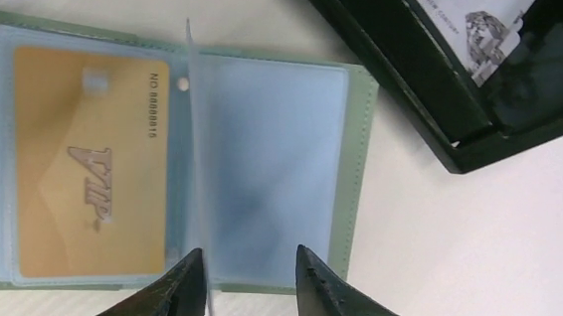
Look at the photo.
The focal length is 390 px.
To extend this photo's scene beyond the gold card near (93, 110), continuing away from the gripper, should I add canvas on the right or left edge?
Left.
Which side border of the image, right or left, has more space between it and the gold card near (93, 110)?
Right.
